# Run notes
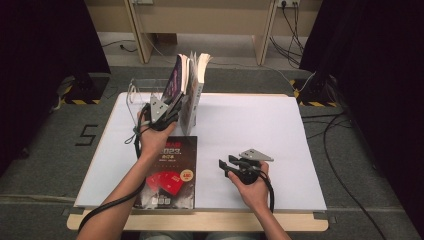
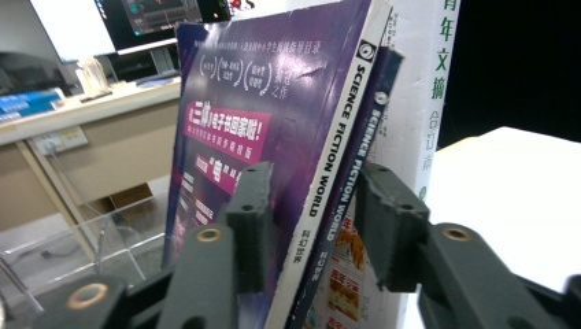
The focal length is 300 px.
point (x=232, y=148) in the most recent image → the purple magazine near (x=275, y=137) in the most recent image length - 0.055 meters
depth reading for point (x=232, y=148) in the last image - 0.149 meters
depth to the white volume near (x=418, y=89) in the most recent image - 0.126 meters
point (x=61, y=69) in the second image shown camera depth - 3.857 meters
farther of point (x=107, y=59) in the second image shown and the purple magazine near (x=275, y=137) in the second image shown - Point (x=107, y=59) in the second image shown
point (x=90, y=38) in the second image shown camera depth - 3.161 meters
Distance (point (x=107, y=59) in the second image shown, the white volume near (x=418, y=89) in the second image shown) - 4.192 meters
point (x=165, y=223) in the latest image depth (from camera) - 0.276 meters
